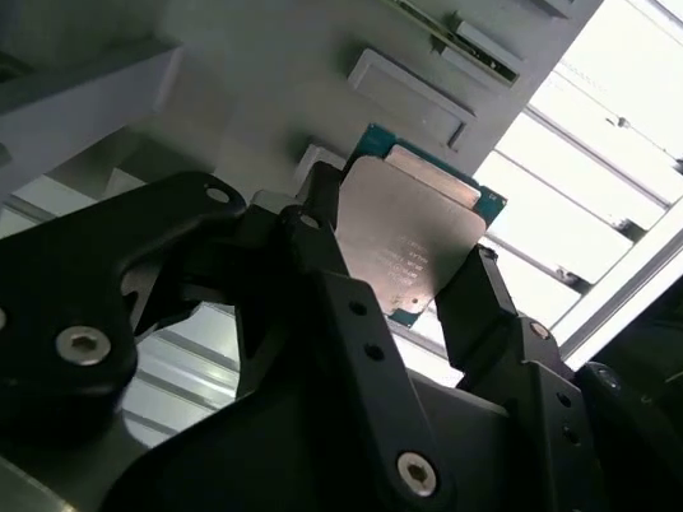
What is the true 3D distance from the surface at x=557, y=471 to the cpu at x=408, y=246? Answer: 7.9 cm
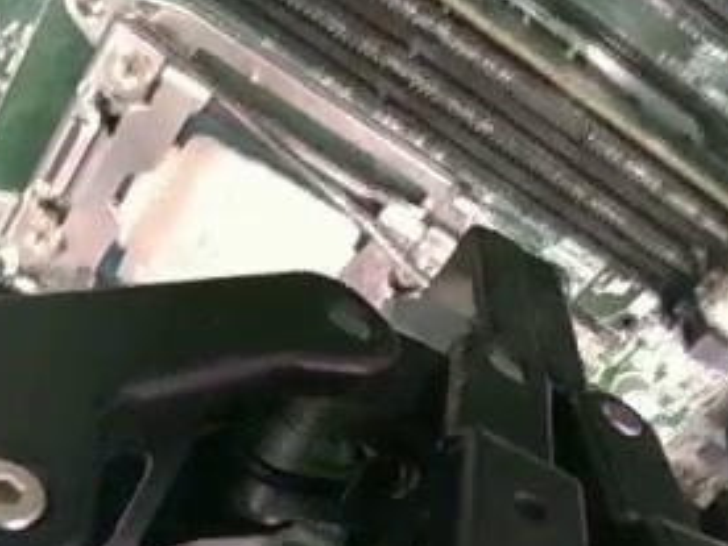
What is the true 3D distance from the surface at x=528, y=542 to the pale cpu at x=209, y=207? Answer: 14.3 cm
